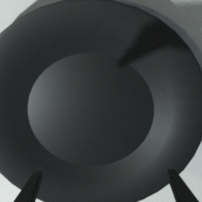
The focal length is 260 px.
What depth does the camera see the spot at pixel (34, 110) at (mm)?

The camera is 280 mm from the spot at pixel (34, 110).

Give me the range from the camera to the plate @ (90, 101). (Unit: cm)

Somewhere near 27.6 cm.

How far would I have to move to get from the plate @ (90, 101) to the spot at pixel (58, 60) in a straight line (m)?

Just about 0.055 m.

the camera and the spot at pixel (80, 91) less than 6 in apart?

no

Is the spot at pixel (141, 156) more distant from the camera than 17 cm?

yes

